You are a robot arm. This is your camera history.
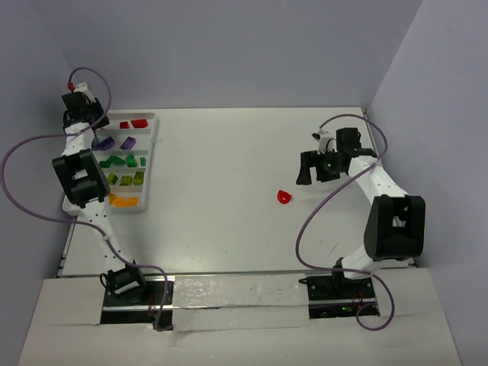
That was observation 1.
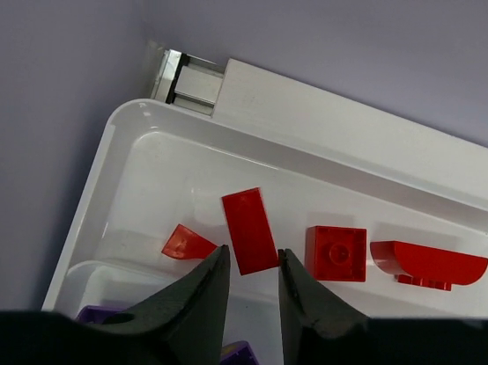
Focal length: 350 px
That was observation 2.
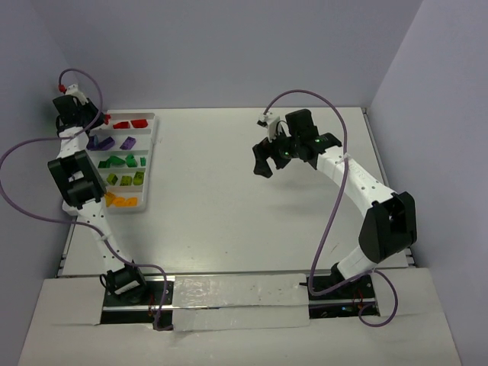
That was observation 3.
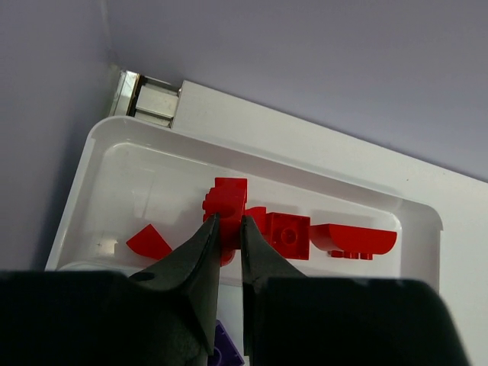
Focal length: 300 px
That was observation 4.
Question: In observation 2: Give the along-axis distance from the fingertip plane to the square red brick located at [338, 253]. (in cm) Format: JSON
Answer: {"estimate_cm": 3.1}

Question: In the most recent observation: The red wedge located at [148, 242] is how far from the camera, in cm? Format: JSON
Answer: {"estimate_cm": 19.9}

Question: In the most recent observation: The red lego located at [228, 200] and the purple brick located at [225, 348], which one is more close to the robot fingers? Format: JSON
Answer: {"estimate": "red lego"}

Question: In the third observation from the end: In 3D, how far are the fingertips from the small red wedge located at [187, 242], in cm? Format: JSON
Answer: {"estimate_cm": 6.9}

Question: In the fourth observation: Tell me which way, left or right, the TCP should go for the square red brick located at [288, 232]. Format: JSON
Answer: {"estimate": "right"}

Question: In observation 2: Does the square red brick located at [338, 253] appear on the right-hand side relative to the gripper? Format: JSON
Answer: {"estimate": true}

